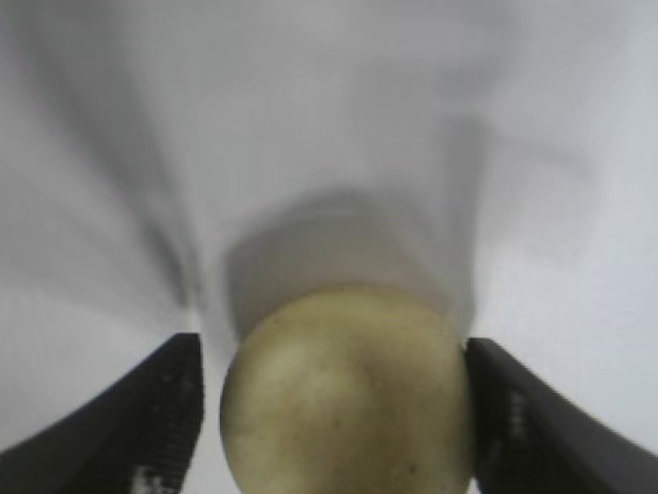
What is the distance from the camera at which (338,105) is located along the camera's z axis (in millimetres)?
101

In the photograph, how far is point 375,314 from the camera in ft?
0.357

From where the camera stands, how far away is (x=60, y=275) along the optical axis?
0.127m

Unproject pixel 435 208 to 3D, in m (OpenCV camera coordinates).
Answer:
(0.021, -0.007, 0.111)

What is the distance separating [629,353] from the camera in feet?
0.420

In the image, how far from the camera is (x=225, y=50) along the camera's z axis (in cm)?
9.7

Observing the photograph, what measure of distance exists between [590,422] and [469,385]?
0.029m

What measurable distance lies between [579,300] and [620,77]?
5.0 centimetres

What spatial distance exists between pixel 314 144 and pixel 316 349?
0.136 ft

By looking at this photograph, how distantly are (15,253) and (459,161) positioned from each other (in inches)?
4.08

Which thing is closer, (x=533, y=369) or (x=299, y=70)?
(x=299, y=70)

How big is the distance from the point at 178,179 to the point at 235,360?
41mm

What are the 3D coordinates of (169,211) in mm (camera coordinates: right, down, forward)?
(-37, -6, 115)

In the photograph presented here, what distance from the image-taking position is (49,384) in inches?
5.79

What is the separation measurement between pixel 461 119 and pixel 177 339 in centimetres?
7.3

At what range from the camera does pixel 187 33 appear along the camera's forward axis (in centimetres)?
9.6

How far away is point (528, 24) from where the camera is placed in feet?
0.299

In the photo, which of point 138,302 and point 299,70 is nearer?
point 299,70

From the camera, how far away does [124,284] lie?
5.00 inches

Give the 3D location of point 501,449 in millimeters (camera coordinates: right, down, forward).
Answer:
(31, 38, 98)
